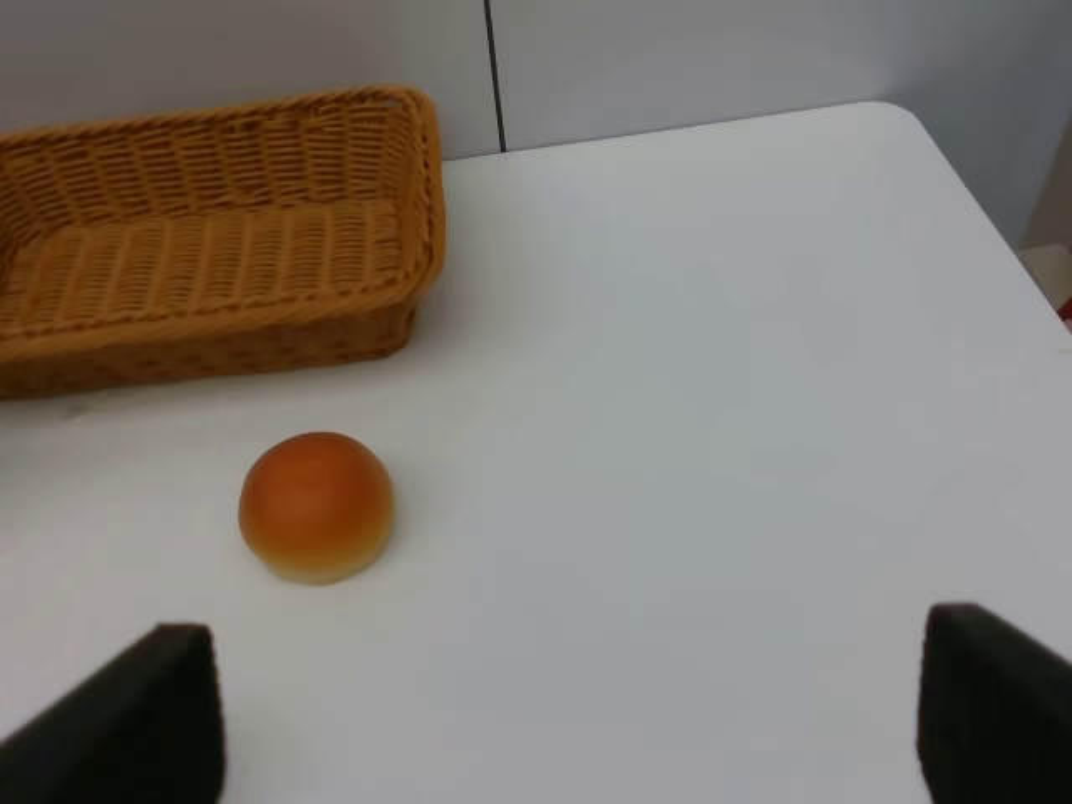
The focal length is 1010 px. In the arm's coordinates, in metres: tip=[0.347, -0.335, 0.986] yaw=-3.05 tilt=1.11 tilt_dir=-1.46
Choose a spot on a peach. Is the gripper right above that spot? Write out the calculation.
Peach: pixel (317, 506)
Spot straight below the gripper: below the picture
Error right in the picture ≈ -0.105 m
Error up in the picture ≈ 0.191 m
Picture right, in the arm's axes = (cos(yaw), sin(yaw)) = (cos(-3.05), sin(-3.05)) = (-0.996, -0.091)
Picture up, in the arm's axes = (-sin(yaw), cos(yaw)) = (0.091, -0.996)
Move = error right × picture right + error up × picture up = -0.105 × (-0.996, -0.091) + 0.191 × (0.091, -0.996) = (0.122, -0.181) m
New position = tip + move = (0.347, -0.335) + (0.122, -0.181) = (0.469, -0.516) m
Length of the move = √(0.122² + (-0.181)²) = 0.218 m
Lined up (within 0.02 m)? 0.218 ≥ 0.02, so no
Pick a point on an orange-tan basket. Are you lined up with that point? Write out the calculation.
Orange-tan basket: pixel (201, 344)
Spot straight below the gripper: below the picture
Error right in the picture ≈ -0.181 m
Error up in the picture ≈ 0.305 m
Picture right, in the arm's axes = (cos(yaw), sin(yaw)) = (cos(-3.05), sin(-3.05)) = (-0.996, -0.091)
Picture up, in the arm's axes = (-sin(yaw), cos(yaw)) = (0.091, -0.996)
Move = error right × picture right + error up × picture up = -0.181 × (-0.996, -0.091) + 0.305 × (0.091, -0.996) = (0.208, -0.287) m
New position = tip + move = (0.347, -0.335) + (0.208, -0.287) = (0.555, -0.622) m
Length of the move = √(0.208² + (-0.287)²) = 0.354 m
Lined up (within 0.02 m)? 0.354 ≥ 0.02, so no
